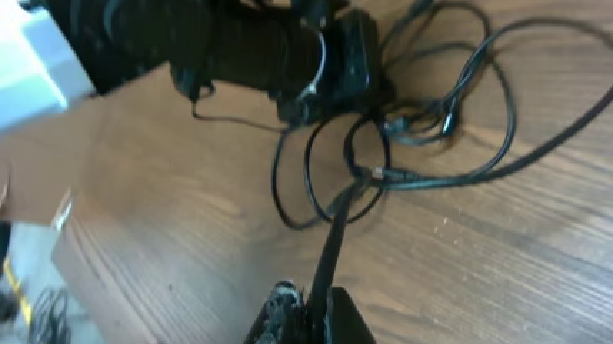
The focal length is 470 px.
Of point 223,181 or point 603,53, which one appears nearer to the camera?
point 603,53

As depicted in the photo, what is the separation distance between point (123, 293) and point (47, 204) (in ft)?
1.009

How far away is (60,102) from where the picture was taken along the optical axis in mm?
237

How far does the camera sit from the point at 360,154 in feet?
1.522

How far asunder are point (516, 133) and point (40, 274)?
0.903m

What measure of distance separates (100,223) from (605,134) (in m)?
0.745

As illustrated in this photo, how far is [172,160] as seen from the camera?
2.290ft

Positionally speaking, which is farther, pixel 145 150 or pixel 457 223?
pixel 145 150

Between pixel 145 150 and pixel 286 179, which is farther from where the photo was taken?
pixel 145 150

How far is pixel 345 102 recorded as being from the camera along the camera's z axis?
1.181ft

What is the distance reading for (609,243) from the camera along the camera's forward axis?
0.307 metres

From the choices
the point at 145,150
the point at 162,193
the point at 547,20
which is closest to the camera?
the point at 547,20

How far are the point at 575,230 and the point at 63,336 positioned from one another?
78.5cm

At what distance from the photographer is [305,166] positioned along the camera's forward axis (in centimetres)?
51.3

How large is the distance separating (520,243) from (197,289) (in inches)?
15.35

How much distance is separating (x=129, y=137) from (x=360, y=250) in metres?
0.532

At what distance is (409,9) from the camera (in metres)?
0.465

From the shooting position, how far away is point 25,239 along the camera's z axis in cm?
101.6

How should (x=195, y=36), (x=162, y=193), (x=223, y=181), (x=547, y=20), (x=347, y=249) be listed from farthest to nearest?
(x=162, y=193) → (x=223, y=181) → (x=347, y=249) → (x=547, y=20) → (x=195, y=36)

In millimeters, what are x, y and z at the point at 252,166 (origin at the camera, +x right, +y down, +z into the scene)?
(-66, -8, 571)

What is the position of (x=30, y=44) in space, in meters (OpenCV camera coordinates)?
(-0.129, -0.060, 0.217)

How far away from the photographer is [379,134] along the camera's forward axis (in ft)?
1.490

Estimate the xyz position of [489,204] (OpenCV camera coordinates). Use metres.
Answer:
(0.146, 0.026, 0.367)
